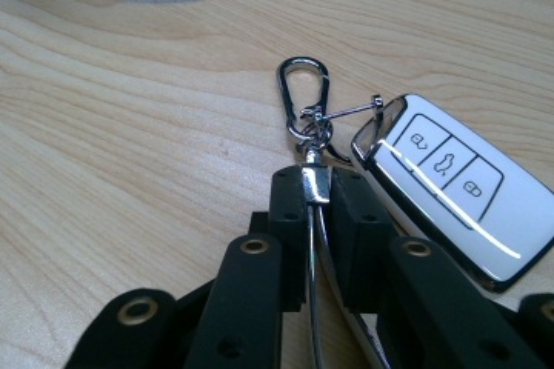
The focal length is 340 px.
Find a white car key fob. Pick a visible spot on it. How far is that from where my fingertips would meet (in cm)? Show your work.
Where the fingertips would meet: at (315, 203), depth ≈ 11.2 cm
White car key fob: at (462, 197), depth ≈ 10.0 cm
Forward = object depth - fingertip depth = 10.0 - 11.2 = -1.2 cm
Right of the fingertips ≈ 4.3 cm
Down from the fingertips ≈ -0.3 cm
Total distance = sqrt(forward^2 + right^2 + down^2) = sqrt((-1.2)^2 + 4.3^2 + (-0.3)^2) = 4.5 cm
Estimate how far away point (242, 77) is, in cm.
14.4
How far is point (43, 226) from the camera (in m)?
0.11
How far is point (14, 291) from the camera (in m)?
0.10
